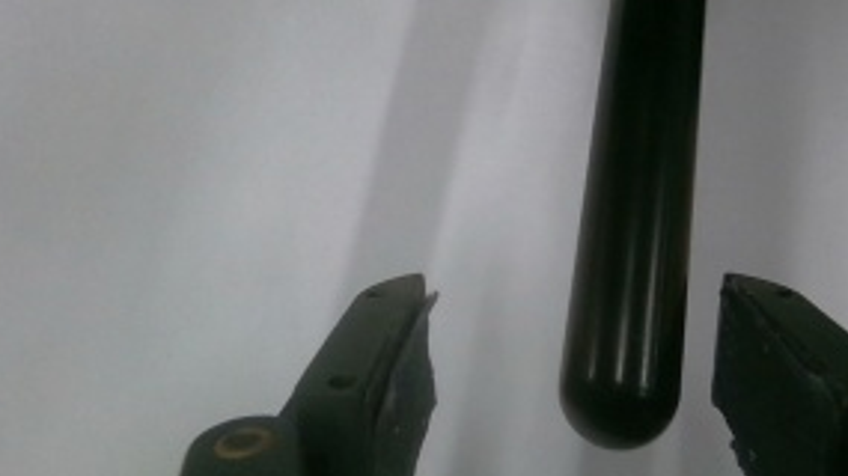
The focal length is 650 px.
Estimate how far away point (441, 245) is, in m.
0.17
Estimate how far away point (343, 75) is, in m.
0.18
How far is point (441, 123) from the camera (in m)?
0.18
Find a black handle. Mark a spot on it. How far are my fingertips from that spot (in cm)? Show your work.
Where the fingertips would meet: pixel (567, 325), depth: about 11.4 cm
Black handle: pixel (635, 206), depth: about 9.7 cm
Ahead = object depth - fingertip depth = 9.7 - 11.4 = -1.7 cm
Right of the fingertips: about 0.9 cm
Down from the fingertips: about -1.9 cm
Total distance = sqrt(ahead^2 + right^2 + down^2) = sqrt((-1.7)^2 + 0.9^2 + (-1.9)^2) = 2.7 cm
